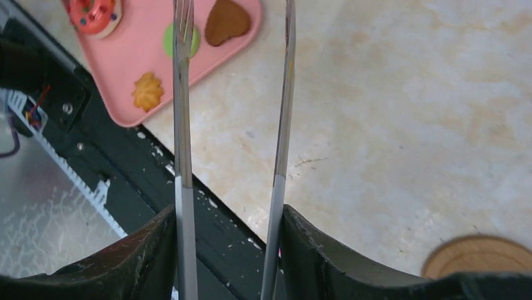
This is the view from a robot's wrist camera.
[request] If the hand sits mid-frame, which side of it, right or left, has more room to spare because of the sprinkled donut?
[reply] right
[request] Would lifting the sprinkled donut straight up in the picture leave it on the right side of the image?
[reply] no
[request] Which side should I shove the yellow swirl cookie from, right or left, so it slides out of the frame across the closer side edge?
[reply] right
